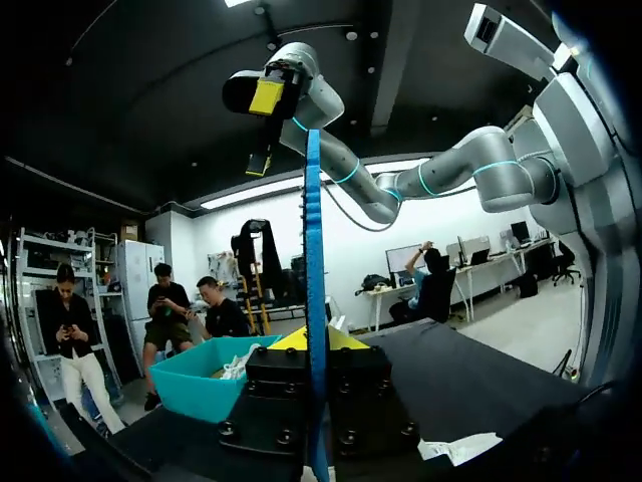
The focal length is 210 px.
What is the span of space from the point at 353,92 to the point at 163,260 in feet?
12.435

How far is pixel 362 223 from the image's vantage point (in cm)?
325.7

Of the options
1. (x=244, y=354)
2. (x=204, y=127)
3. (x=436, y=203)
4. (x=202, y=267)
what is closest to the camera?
(x=244, y=354)

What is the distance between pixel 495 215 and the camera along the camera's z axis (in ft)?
9.994

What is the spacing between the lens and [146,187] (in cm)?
269.9

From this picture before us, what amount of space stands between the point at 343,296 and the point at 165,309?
96.42 inches

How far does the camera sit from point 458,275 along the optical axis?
280.5cm

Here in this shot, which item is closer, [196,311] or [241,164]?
[196,311]

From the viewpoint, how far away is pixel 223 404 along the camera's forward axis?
328 millimetres

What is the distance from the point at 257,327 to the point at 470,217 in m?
4.089

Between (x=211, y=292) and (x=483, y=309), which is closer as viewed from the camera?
(x=211, y=292)

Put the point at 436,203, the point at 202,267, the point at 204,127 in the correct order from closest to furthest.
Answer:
1. the point at 204,127
2. the point at 436,203
3. the point at 202,267

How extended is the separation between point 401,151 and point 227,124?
2.711 m

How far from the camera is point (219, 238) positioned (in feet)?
11.556

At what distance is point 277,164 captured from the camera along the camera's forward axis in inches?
126.90

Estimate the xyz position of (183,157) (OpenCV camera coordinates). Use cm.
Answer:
(-223.1, -145.8, 272.6)

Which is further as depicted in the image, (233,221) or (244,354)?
(233,221)

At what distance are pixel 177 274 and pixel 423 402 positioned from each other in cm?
363.4

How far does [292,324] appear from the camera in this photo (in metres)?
3.156

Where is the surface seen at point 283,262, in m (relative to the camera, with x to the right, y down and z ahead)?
(-0.564, 0.258, 3.301)

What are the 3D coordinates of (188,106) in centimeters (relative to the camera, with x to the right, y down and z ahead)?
(-159.2, -168.9, 178.6)

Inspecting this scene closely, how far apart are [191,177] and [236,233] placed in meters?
1.438

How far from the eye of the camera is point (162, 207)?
309.0 centimetres
